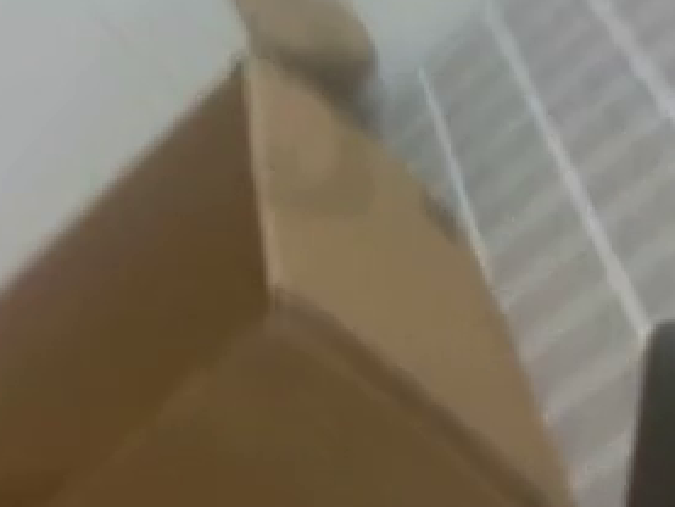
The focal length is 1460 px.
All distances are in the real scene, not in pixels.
Operator: Between the spot at pixel (x=644, y=171) and the spot at pixel (x=391, y=123), how far is it? Roughly is fine.
Robot: ~0.22 m
Operator: Looking at this photo, what's the depth of the spot at pixel (x=269, y=320)? Roughly is fine.
Robot: ~0.39 m
Operator: Which is nearer to the camera, would you say: the spot at pixel (x=391, y=123) or the spot at pixel (x=281, y=503)?
Robot: the spot at pixel (x=281, y=503)
Operator: In terms of distance from the camera, does the spot at pixel (x=449, y=386) exceed the spot at pixel (x=644, y=171)?
Robot: no
Operator: If I'm looking through this camera, how far away is the spot at pixel (x=530, y=45)? Roughly is fine.
Robot: ~0.70 m
Operator: Kindly provide the distance between the spot at pixel (x=449, y=386) and the spot at pixel (x=335, y=425). Roughly is fine.
Robot: ~0.04 m
